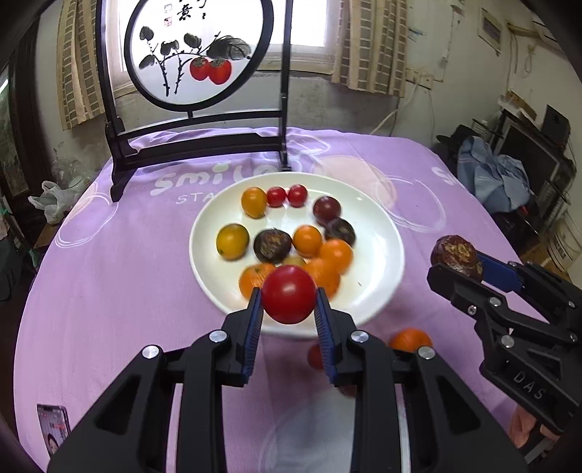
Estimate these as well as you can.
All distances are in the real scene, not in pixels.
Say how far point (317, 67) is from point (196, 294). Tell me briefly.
About 99.4 cm apart.

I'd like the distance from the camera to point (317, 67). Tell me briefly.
Roughly 75.9 cm from the viewpoint.

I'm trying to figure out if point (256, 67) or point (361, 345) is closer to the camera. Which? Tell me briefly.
Point (361, 345), I think.

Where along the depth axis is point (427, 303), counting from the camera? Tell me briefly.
23.3 cm from the camera.

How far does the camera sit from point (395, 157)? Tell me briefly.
Roughly 45.6 cm.

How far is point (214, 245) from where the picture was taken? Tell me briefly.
Somewhere near 26.6 cm.

